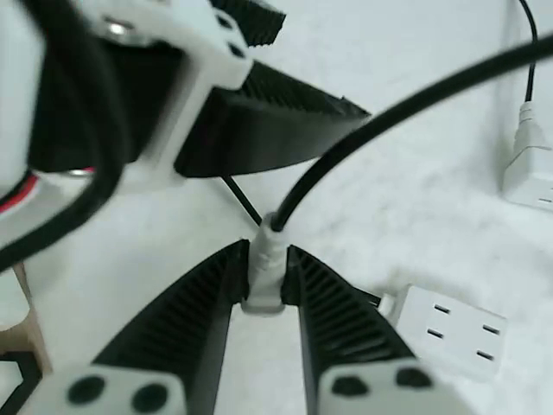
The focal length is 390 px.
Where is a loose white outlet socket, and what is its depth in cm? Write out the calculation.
Location: (454, 331)
Opposite edges: (434, 363), (457, 300)
Size in pixels = √((457 − 434)² + (363 − 300)²) = 67 px
True size ≈ 3.2 cm
Distance from the camera = focal length × true size / size in pixels = 390 × 3.2 / 67 = 18.6 cm
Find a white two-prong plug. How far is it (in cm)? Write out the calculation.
Location: (263, 281)
Opposite edges: (249, 262), (286, 264)
Size in pixels = √((286 − 249)² + (264 − 262)²) = 37 px
True size ≈ 1.3 cm
Distance from the camera = focal length × true size / size in pixels = 390 × 1.3 / 37 = 13.7 cm
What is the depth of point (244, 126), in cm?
8.7
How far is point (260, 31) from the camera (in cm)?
14.4
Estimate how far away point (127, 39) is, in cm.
7.1
